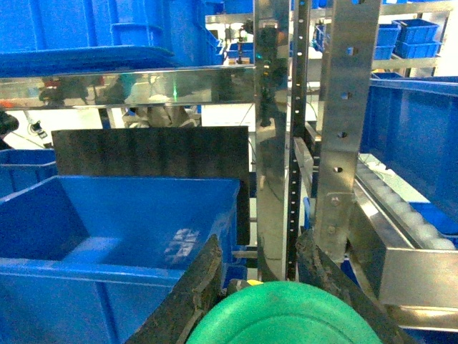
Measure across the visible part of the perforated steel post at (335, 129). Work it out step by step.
Physical size ≈ 4.8 cm
Endpoints: (322, 127), (361, 133)
Size in pixels = √((361 - 322)² + (133 - 127)²) = 39 px
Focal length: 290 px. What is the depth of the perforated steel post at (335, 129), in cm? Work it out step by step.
Distance = focal length × physical size / size in pixels = 290 × 4.8 / 39 = 35.7 cm
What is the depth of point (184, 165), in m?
0.65
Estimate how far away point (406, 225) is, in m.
0.35
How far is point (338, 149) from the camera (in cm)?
36.3
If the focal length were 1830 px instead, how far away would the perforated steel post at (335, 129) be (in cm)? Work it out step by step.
Distance = focal length × physical size / size in pixels = 1830 × 4.8 / 39 = 225.2 cm
